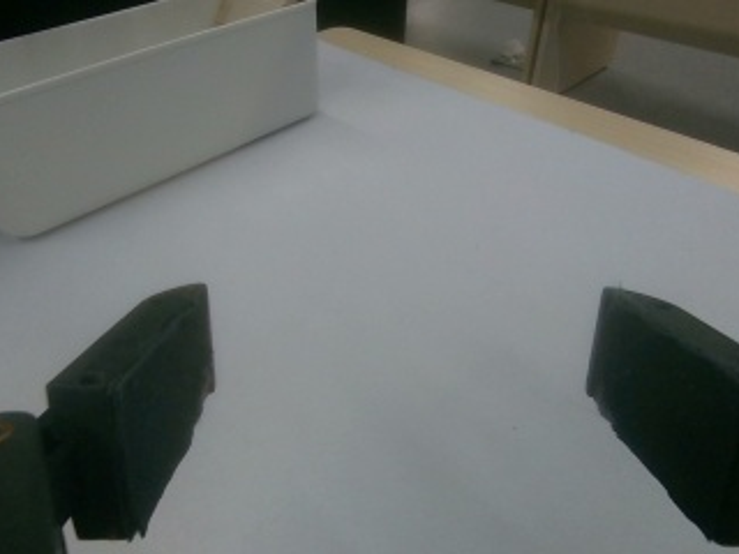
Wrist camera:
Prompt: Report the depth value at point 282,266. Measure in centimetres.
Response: 30.0 cm

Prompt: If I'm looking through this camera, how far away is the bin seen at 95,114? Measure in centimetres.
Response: 30.8 cm

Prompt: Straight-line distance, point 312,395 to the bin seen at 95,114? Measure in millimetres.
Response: 227 mm

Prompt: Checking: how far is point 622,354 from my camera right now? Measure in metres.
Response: 0.089 m

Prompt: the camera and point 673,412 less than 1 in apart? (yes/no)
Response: no

